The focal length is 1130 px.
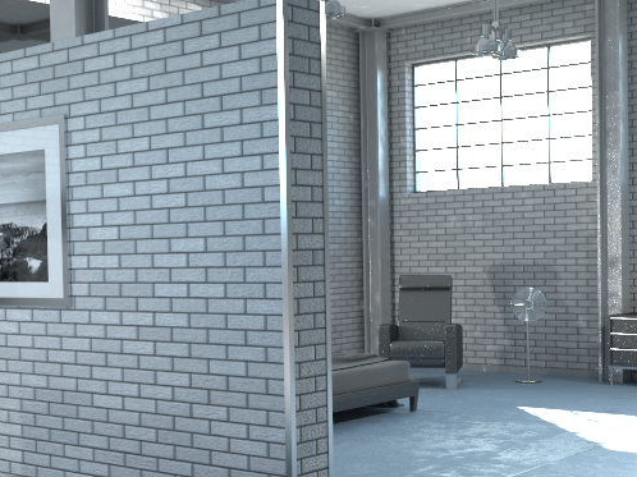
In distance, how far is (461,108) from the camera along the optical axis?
42.9 feet

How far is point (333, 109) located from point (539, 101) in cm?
224

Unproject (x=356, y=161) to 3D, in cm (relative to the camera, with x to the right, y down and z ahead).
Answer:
(43, -89, 1333)

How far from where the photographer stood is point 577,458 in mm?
7399

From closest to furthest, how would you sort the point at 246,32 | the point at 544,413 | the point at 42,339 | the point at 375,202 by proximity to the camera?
the point at 246,32 → the point at 42,339 → the point at 544,413 → the point at 375,202

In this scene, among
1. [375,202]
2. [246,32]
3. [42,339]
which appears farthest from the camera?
[375,202]

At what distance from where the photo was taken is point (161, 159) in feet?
17.9

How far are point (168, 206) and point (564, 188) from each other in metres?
7.44

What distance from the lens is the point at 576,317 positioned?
12.0 m

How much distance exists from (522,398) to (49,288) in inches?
221

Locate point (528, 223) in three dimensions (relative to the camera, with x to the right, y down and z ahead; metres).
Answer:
(2.22, -0.15, 12.36)

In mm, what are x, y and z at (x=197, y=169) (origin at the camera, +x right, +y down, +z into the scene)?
(-569, -325, 5327)

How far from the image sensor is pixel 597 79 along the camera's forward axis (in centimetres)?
1159

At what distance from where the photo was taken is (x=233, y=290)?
519 centimetres

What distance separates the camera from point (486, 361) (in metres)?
12.6

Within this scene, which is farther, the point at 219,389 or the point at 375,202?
the point at 375,202

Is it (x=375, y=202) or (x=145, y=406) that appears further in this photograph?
(x=375, y=202)

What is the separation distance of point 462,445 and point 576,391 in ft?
10.5

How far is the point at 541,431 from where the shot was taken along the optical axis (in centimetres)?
849

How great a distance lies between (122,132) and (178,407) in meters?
1.40

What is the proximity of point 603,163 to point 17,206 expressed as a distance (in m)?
7.12

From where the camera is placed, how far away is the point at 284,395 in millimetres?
5011

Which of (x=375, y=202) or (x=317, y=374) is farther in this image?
(x=375, y=202)
